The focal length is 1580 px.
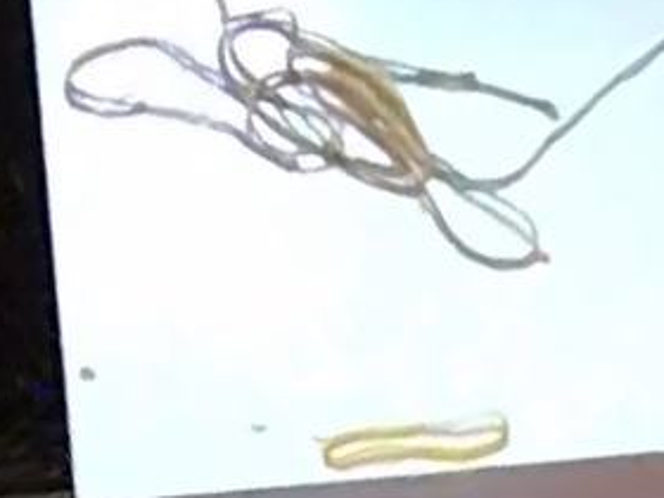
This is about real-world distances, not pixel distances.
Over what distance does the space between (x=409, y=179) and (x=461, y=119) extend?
1.48 inches

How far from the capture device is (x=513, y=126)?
55.1 centimetres

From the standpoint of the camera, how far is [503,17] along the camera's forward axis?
0.653 meters

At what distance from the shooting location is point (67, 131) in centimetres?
53.8

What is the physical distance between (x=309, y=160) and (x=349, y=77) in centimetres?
4.7

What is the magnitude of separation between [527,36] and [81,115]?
0.212m

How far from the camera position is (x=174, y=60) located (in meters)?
0.552

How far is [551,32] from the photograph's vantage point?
663 millimetres

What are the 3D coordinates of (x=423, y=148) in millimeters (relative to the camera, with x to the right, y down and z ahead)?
(31, -34, 535)

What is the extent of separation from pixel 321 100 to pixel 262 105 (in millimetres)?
21

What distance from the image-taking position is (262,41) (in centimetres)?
55.9

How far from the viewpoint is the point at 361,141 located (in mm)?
538

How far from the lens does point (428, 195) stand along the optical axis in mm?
525

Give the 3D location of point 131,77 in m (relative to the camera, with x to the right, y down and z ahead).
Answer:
(-0.069, -0.059, 0.544)

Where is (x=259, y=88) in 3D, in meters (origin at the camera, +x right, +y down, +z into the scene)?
(-0.025, -0.056, 0.551)

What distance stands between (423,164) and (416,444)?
0.115 m

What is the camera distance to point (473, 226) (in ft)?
1.712
